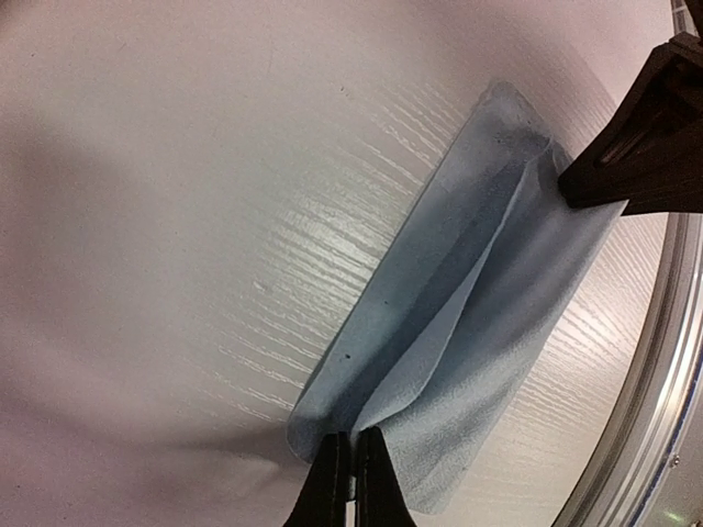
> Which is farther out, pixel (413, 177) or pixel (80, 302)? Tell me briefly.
From the camera's viewpoint, the farther of pixel (413, 177) and pixel (80, 302) is pixel (413, 177).
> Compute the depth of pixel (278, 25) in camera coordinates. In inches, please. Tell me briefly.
In camera coordinates, pixel (278, 25) has a depth of 3.5 in.
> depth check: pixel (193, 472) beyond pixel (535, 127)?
nope
